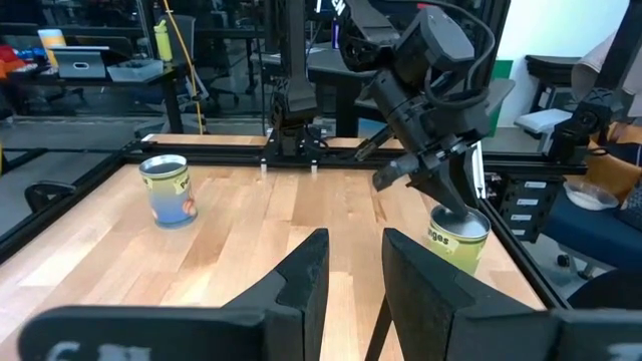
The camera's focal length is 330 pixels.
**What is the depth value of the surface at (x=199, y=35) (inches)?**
129.8 inches

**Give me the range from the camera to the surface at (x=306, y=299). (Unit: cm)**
6.1 centimetres

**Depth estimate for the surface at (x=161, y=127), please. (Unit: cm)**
319.9 centimetres

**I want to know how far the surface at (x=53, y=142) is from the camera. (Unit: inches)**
114.3 inches

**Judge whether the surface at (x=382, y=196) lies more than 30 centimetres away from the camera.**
Yes

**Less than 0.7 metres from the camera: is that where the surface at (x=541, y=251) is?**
No

